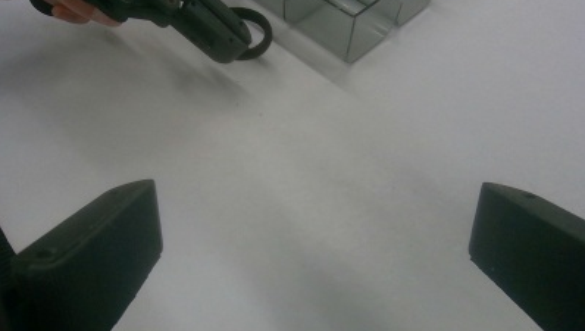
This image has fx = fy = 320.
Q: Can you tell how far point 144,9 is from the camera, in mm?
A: That's 170 mm.
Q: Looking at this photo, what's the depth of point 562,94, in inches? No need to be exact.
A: It's 9 in away.
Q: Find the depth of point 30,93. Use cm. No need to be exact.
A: Depth: 22 cm.
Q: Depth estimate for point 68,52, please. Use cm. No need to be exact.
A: Roughly 24 cm from the viewpoint.
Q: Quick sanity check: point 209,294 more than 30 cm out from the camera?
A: no
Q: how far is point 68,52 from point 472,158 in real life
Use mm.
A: approx 295 mm
